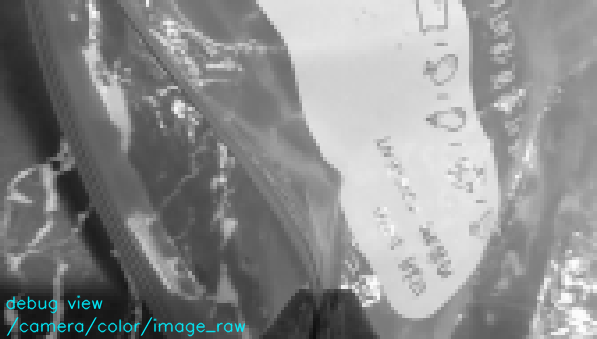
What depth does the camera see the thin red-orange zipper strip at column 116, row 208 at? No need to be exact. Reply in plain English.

The estimated depth of the thin red-orange zipper strip at column 116, row 208 from the camera is 156mm.

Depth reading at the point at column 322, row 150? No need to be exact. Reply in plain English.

The point at column 322, row 150 lies at roughly 191mm from the camera.

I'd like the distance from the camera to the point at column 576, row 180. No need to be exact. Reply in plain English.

From the viewpoint of this photo, the point at column 576, row 180 is 303mm away.

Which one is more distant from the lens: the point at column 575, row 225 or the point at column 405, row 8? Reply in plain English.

Ranking the point at column 575, row 225 and the point at column 405, row 8 by depth, the farther comes out as the point at column 575, row 225.

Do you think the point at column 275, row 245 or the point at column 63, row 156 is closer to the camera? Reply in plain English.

Between the point at column 275, row 245 and the point at column 63, row 156, the one that comes first in depth is the point at column 63, row 156.

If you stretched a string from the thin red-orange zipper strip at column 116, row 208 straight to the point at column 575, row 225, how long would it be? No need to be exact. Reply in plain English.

The distance from the thin red-orange zipper strip at column 116, row 208 to the point at column 575, row 225 is 245mm.

